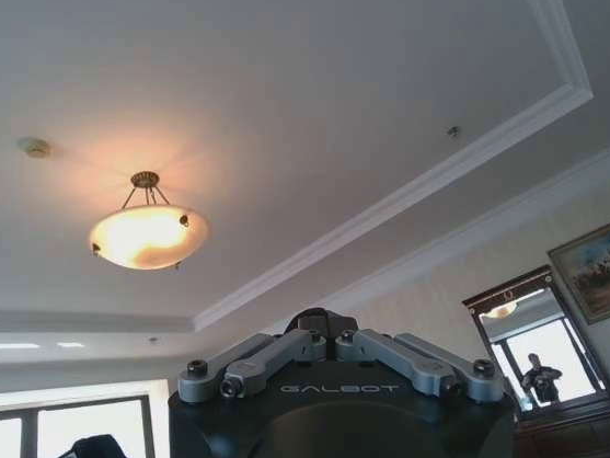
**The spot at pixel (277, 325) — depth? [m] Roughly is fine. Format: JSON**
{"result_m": 4.9}

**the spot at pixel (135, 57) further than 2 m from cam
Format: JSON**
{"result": false}

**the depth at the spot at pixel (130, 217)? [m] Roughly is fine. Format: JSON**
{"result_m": 1.9}

